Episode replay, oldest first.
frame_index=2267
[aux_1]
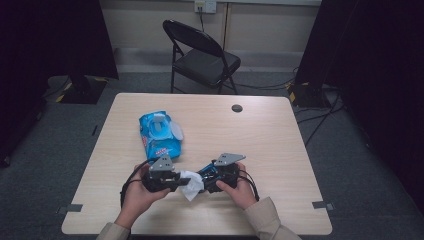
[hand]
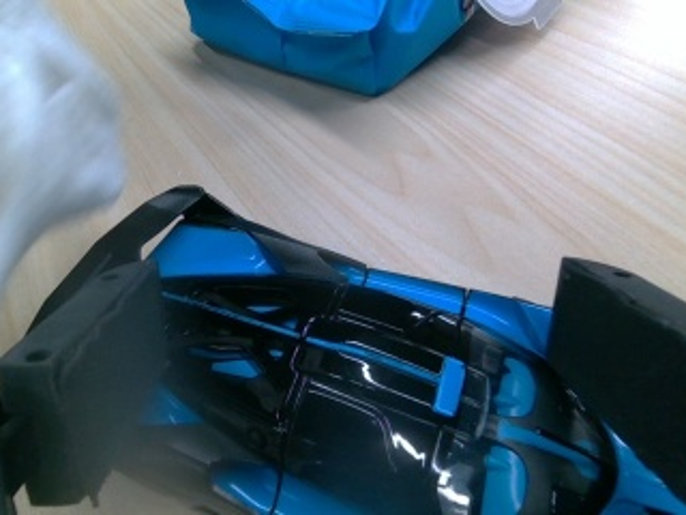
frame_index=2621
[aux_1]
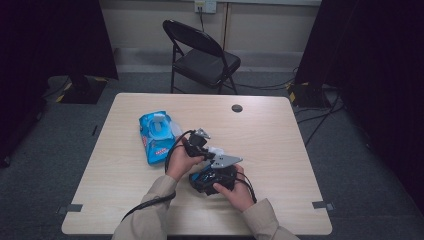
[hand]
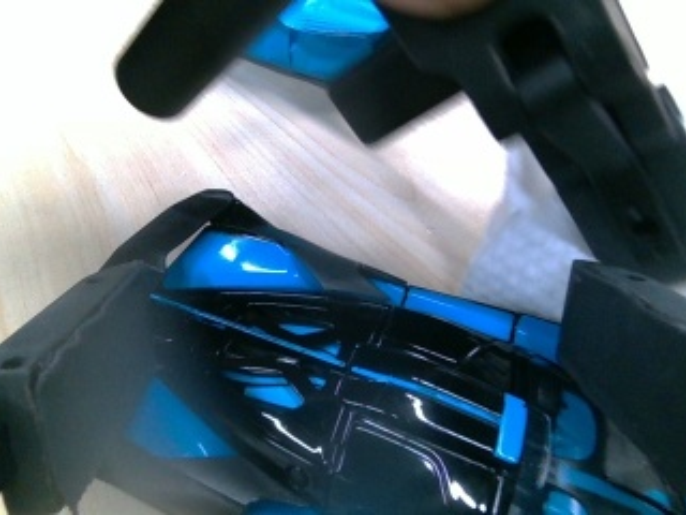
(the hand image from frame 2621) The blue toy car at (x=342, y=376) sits 8 cm from the camera.
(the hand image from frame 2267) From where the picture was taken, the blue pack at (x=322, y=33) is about 17 cm away.
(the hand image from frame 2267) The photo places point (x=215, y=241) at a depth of 12 cm.
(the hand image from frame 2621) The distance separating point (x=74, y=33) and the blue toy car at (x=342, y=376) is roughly 26 cm.
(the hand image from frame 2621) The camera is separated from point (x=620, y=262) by 10 cm.
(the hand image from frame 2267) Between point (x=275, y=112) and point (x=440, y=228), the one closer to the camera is point (x=440, y=228).
